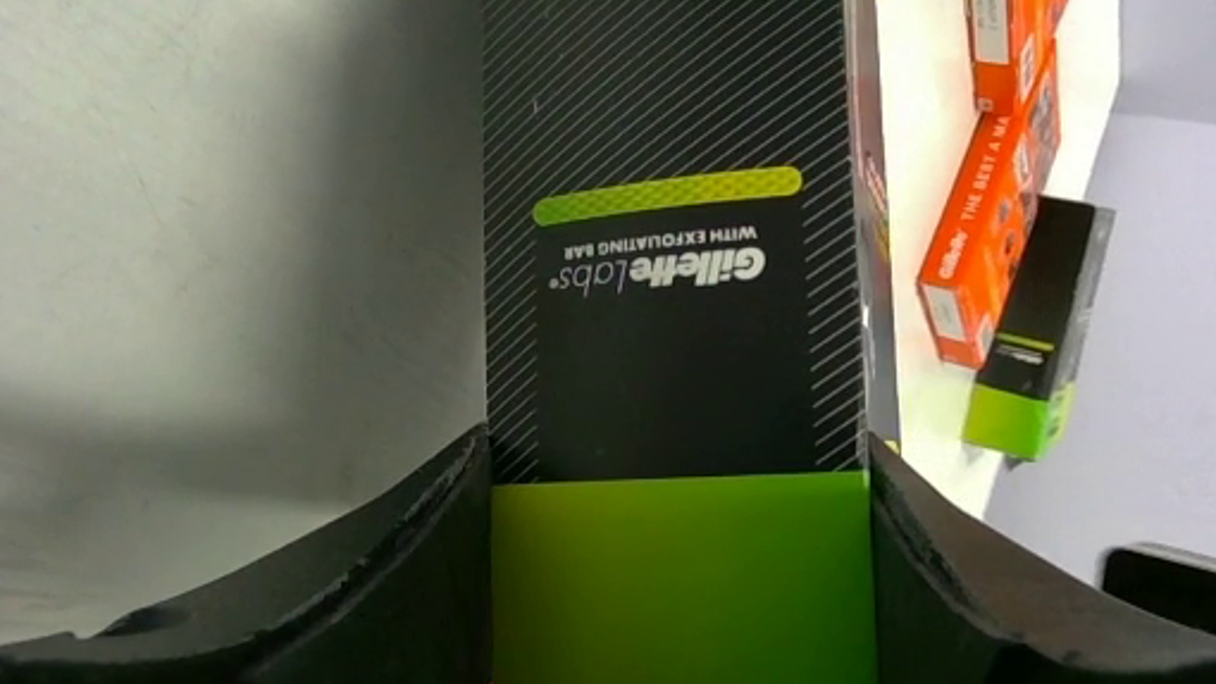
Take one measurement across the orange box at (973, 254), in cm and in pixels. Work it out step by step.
True size ~ 14.9 cm
Endpoints: (939, 355), (1025, 105)
Size in pixels = sqrt((1025 - 939)**2 + (355 - 105)**2) = 264 px
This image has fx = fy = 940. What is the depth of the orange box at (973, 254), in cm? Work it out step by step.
Distance from the camera = focal length * true size / size in pixels = 940 * 14.9 / 264 = 53.1 cm
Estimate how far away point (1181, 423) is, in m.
0.84
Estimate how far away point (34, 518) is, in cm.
13.9
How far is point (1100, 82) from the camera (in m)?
0.82
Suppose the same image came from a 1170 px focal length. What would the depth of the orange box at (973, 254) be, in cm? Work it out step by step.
Distance from the camera = focal length * true size / size in pixels = 1170 * 14.9 / 264 = 66.0 cm
